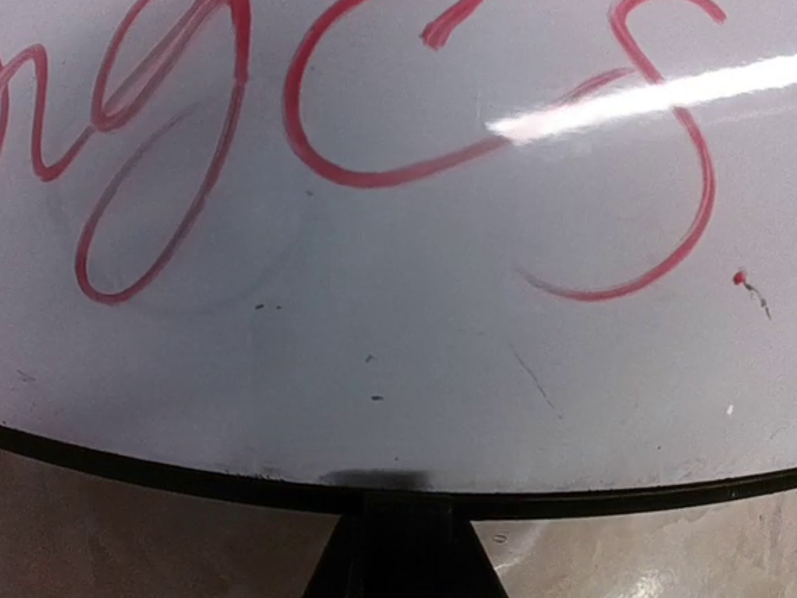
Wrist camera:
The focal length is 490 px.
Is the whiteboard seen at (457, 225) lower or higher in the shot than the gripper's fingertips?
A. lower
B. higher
B

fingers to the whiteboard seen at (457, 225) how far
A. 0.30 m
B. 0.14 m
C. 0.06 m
C

